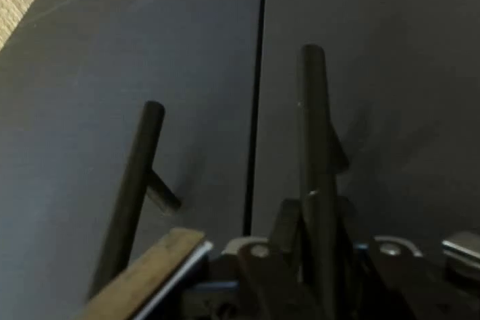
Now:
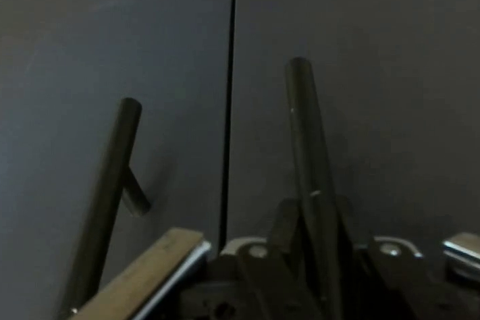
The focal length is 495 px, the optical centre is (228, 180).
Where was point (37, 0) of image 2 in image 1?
[87, 6]
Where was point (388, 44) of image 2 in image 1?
[416, 9]
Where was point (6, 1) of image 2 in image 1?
[61, 12]
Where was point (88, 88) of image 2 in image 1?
[129, 91]
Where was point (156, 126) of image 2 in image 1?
[188, 124]
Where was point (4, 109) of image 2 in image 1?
[59, 120]
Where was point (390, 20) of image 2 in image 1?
out of view
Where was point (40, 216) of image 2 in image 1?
[87, 222]
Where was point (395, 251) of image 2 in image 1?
on the gripper
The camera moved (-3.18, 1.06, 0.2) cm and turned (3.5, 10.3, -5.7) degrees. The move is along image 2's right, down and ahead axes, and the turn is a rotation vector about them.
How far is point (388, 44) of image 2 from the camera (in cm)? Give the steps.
Same point in image 1: (416, 9)
Lens distortion: small
Corrected for the turn = (416, 9) rotated by (-3.5, -10.3, 5.7) degrees = (331, 64)
Disparity in x = 331 - 388 = -57 px
Pixels from centre = 331 - 228 = 103 px
Depth = (focal length * move right - pixels from centre * move ahead) / disparity = (495 * (-3.18) - 103 * 0.2) / (-57) = (-1574.1 - 20.6) / (-57) = -1594.7 / (-57) = 28.0 cm
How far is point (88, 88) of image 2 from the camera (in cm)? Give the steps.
Same point in image 1: (129, 91)
Lens distortion: small
Corrected for the turn = (129, 91) rotated by (-3.5, -10.3, 5.7) degrees = (42, 104)
Disparity in x = 42 - 88 = -46 px
Pixels from centre = 42 - 228 = -186 px
Depth = (focal length * move right - pixels from centre * move ahead) / disparity = (495 * (-3.18) - (-186) * 0.2) / (-46) = (-1574.1 - (-37.2)) / (-46) = -1536.9 / (-46) = 33.4 cm
